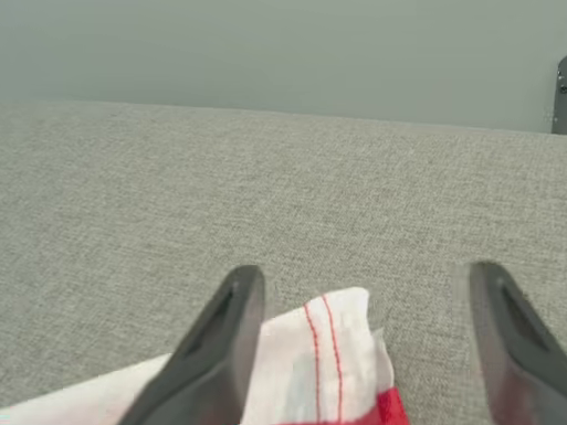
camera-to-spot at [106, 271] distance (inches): 8.5
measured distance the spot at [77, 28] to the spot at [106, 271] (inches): 22.2
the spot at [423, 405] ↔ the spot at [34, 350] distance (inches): 5.3
